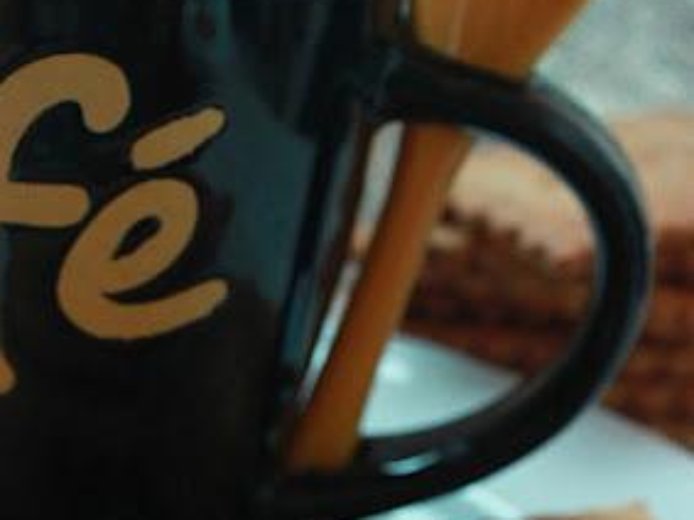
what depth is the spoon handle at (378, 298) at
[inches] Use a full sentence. From the viewpoint of this photo, the spoon handle at (378, 298) is 14.7 inches away.
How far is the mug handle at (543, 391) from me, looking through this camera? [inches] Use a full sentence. The mug handle at (543, 391) is at a depth of 14.7 inches.
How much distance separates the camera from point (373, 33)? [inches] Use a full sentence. Along the camera's viewing axis, point (373, 33) is 13.5 inches out.
